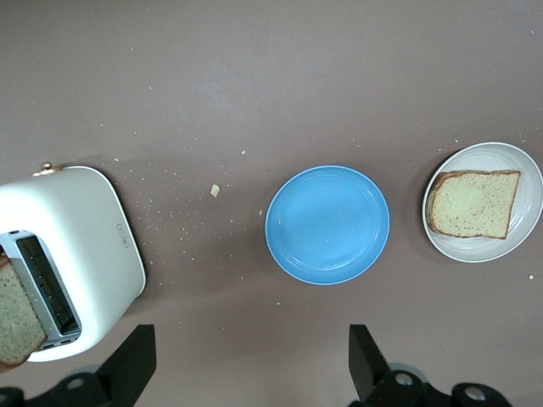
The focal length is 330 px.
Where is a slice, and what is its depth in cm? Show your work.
Pixel: (470, 203)
Endpoints: (428, 200), (511, 205)
Size in the image = √((511 - 428)² + (205 - 200)²) = 83 px
Real size ≈ 13.7 cm
Depth = focal length × real size / size in the image = 330 × 13.7 / 83 = 54.5 cm
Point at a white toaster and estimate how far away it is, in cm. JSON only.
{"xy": [69, 245], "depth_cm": 37.7}
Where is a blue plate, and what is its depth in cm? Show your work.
Pixel: (327, 218)
Endpoints: (265, 225), (389, 225)
Size in the image = 389 - 265 = 124 px
Real size ≈ 19.8 cm
Depth = focal length × real size / size in the image = 330 × 19.8 / 124 = 52.7 cm
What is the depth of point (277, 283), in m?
0.567
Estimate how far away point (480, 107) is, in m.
0.506
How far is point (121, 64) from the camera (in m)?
0.474
